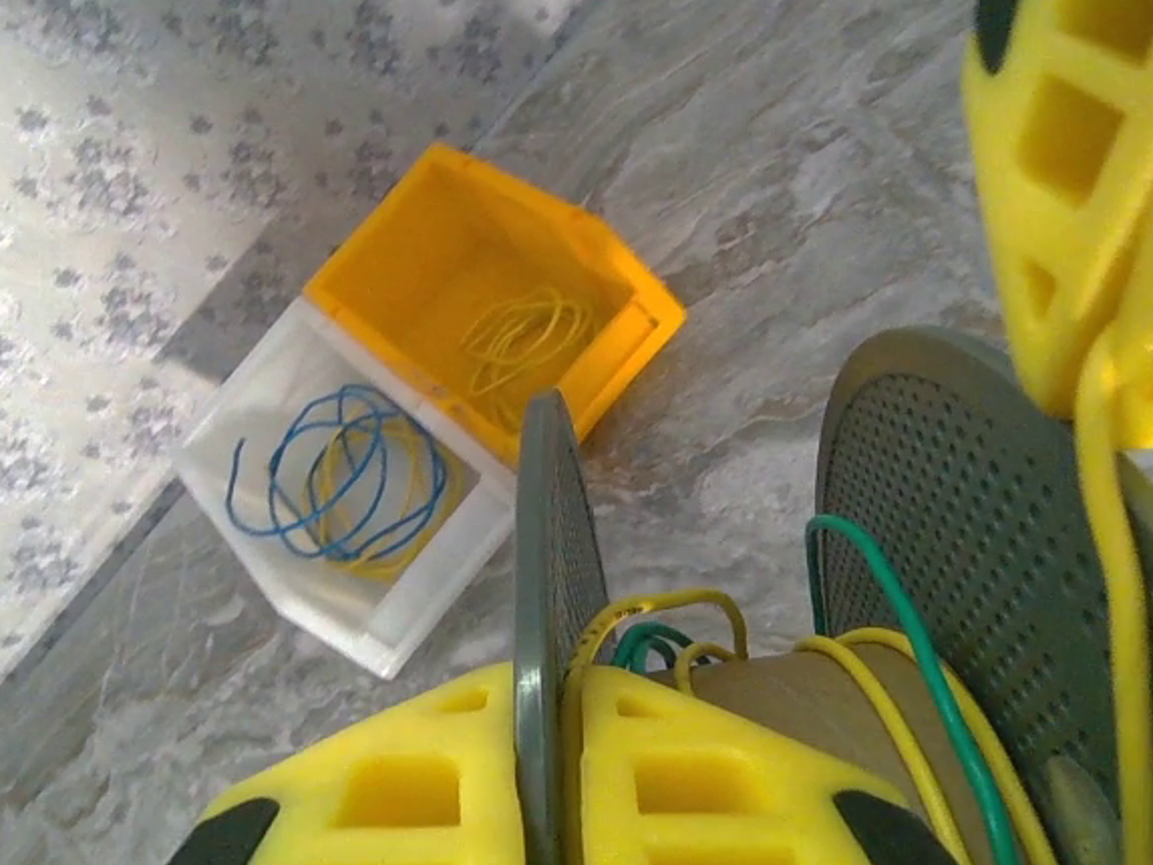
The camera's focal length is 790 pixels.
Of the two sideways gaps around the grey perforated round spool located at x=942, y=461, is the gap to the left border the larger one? Yes.
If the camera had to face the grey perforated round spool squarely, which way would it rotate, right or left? Right.
